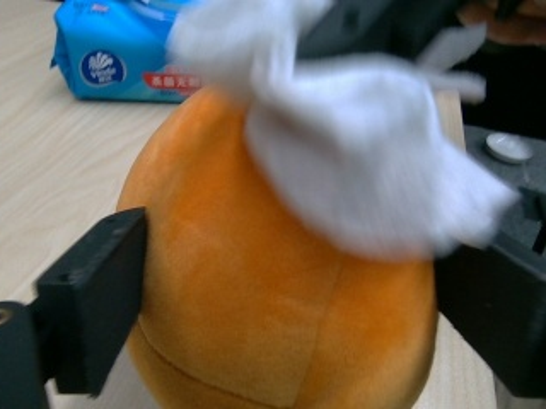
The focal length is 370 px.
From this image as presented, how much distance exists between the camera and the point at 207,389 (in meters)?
0.075

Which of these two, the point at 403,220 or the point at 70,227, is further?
the point at 70,227

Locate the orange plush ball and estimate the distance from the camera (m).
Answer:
(268, 280), 0.070 m

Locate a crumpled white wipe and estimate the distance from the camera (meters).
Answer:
[354, 162], 0.057 meters

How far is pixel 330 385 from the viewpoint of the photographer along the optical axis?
0.071m

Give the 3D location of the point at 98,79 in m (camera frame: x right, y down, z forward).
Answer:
(-0.140, -0.100, 0.288)

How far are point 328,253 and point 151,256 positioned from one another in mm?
39

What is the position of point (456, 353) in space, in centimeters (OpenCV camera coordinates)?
(8.7, 7.1, 18.0)

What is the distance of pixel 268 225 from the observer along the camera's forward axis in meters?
0.069

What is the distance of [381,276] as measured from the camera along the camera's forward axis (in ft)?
0.232

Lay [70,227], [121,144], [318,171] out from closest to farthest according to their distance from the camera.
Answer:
[318,171] → [70,227] → [121,144]

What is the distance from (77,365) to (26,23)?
49.7cm

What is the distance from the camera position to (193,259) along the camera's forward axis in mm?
74

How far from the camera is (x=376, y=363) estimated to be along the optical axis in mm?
71

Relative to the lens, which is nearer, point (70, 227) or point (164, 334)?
point (164, 334)

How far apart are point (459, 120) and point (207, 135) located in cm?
33.1

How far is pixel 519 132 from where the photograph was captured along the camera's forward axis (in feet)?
4.698

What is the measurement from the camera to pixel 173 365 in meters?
0.078

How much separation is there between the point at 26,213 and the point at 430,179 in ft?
0.756
